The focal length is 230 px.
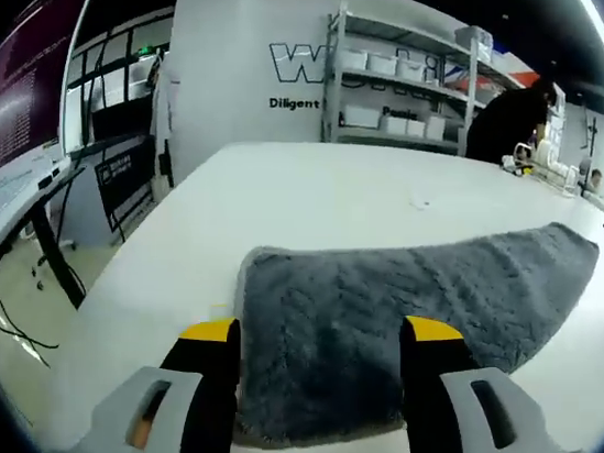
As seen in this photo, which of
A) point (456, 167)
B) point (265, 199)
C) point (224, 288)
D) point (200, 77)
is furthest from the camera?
point (200, 77)

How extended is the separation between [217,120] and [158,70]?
84.8cm

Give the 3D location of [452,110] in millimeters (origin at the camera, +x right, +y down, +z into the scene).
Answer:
(1990, -1549, 2363)

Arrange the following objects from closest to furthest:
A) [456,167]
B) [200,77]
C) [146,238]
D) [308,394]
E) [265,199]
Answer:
1. [308,394]
2. [146,238]
3. [265,199]
4. [456,167]
5. [200,77]

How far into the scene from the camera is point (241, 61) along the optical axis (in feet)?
6.222

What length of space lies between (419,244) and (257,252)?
20.1 centimetres

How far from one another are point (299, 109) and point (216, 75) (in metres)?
0.979

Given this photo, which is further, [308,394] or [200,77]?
[200,77]

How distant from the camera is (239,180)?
0.471 metres

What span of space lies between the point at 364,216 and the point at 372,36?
2706mm

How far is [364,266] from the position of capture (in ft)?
0.748

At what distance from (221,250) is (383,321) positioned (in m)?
0.190

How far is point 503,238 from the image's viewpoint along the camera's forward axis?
0.271 m

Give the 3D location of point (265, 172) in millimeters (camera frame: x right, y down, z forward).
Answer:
(-84, -124, 522)

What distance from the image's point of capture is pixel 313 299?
7.45 inches

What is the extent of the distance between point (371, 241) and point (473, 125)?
162.1 centimetres

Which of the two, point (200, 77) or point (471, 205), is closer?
point (471, 205)

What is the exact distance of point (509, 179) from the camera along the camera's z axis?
0.673 meters

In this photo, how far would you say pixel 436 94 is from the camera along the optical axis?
2.103 meters

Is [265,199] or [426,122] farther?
[426,122]

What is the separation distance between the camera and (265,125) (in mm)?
2298

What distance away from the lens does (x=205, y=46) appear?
1695 mm

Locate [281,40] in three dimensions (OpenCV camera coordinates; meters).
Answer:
(-0.260, -1.933, 1.866)
